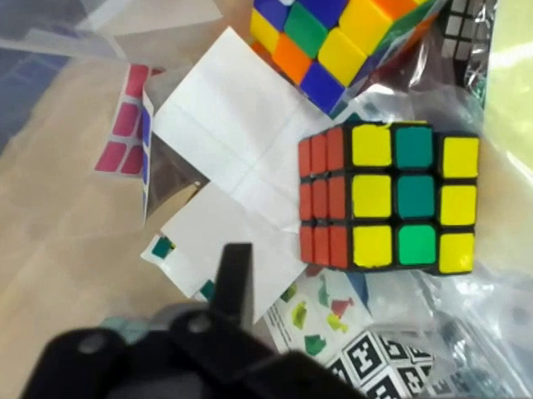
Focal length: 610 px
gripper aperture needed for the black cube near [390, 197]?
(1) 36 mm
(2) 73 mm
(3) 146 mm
2
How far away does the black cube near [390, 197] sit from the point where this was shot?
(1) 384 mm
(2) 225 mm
2
